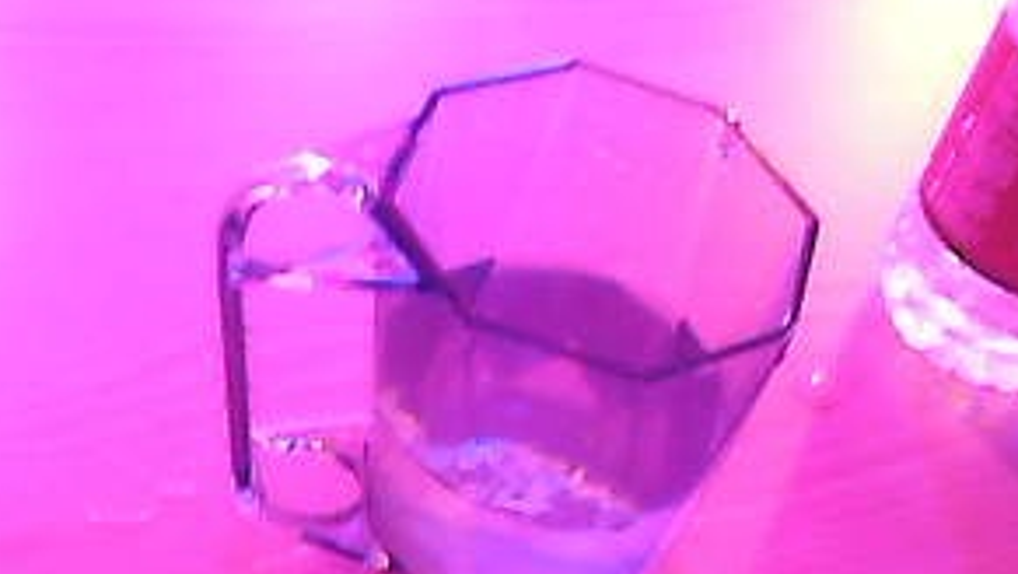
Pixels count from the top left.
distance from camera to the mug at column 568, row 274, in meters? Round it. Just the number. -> 0.34
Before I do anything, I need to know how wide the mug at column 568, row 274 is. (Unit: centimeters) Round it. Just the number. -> 10
